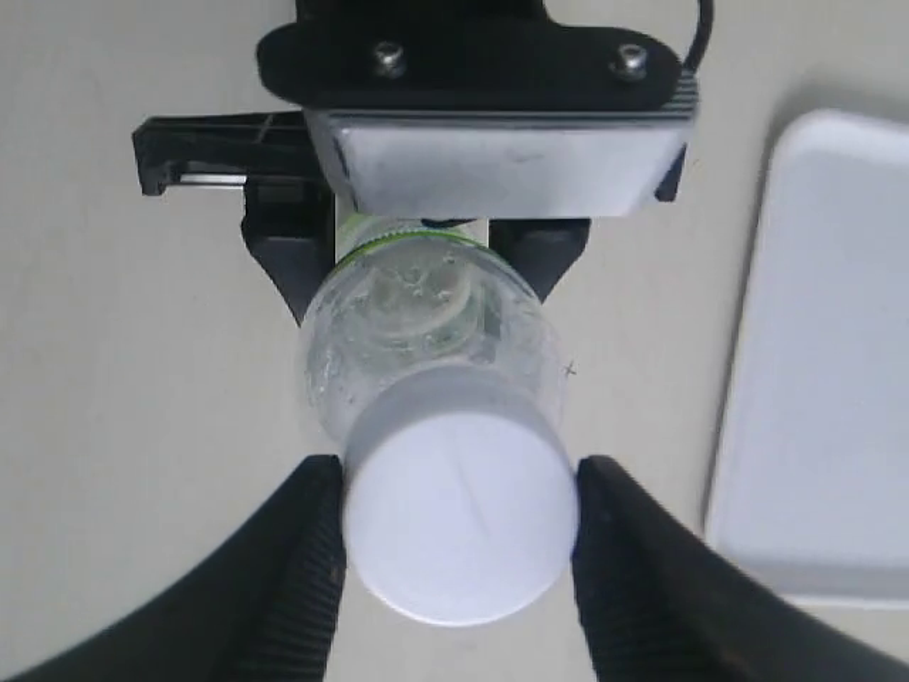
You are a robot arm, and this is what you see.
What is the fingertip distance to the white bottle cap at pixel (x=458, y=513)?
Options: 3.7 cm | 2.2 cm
2.2 cm
